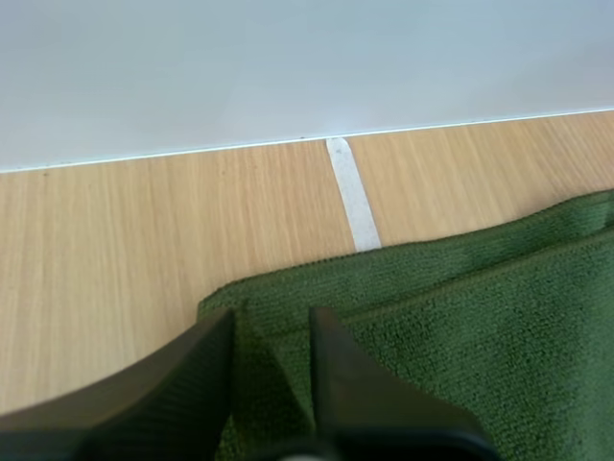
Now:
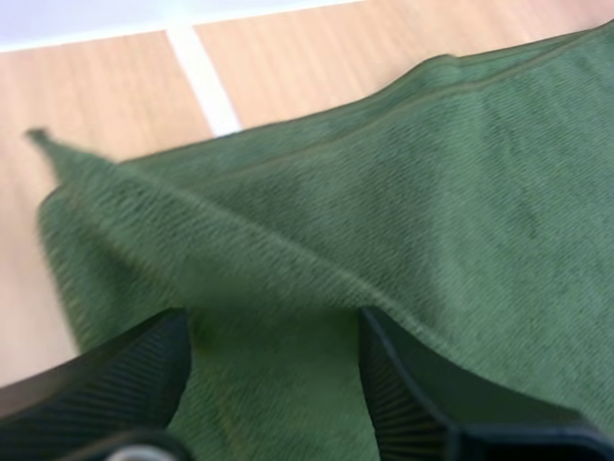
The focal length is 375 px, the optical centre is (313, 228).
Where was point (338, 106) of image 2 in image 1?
[475, 228]
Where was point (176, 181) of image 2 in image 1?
[316, 292]
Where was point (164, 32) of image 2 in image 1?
[324, 141]
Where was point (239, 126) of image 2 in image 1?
[379, 240]
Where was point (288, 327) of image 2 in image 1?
out of view
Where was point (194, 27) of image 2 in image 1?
[348, 138]
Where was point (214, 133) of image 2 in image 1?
[355, 245]
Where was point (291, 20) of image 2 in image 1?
[438, 137]
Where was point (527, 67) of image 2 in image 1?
out of view
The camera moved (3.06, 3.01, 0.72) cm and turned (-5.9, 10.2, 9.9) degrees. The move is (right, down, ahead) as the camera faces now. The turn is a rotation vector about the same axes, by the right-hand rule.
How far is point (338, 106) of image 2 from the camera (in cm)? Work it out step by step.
In image 1: (475, 228)
Lens distortion: small
With the camera's turn undone = (475, 228) rotated by (5.9, -10.2, -9.9) degrees = (396, 169)
Parallax in y = 169 − 106 = 63 px
Pixels from centre = 169 − 228 = -59 px
Depth = (focal length × move down − pixels from centre × move ahead) ÷ parallax = (375 × 3.01 − (-59) × 0.72) ÷ 63 = (1128.75 − (-42.48)) ÷ 63 = 1171.23 ÷ 63 = 18.6 cm
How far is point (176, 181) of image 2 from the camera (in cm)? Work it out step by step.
In image 1: (316, 292)
Lens distortion: small
With the camera's turn undone = (316, 292) rotated by (5.9, -10.2, -9.9) degrees = (257, 258)
Parallax in x = 257 − 176 = 81 px
Pixels from centre = 257 − 313 = -56 px
Depth = (focal length × move right − pixels from centre × move ahead) ÷ parallax = (375 × 3.06 − (-56) × 0.72) ÷ 81 = (1147.5 − (-40.32)) ÷ 81 = 1187.82 ÷ 81 = 14.7 cm
